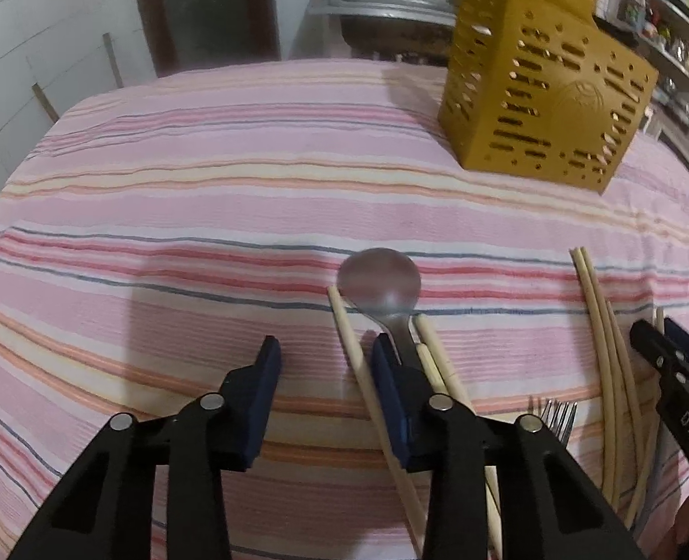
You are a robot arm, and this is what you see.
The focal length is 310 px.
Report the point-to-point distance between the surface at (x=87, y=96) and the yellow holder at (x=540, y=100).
about 164.3 centimeters
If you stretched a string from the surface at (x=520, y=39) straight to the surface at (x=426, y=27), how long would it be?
about 85.9 centimeters
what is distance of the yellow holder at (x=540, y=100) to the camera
about 14.1 centimeters
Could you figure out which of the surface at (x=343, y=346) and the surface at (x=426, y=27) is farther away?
the surface at (x=426, y=27)
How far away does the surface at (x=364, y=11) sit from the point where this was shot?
about 59.5 centimeters
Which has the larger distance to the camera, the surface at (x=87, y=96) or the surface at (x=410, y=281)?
the surface at (x=87, y=96)
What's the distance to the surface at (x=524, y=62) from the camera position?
about 12.2 centimeters
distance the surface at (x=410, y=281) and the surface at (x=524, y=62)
about 14.5 centimeters
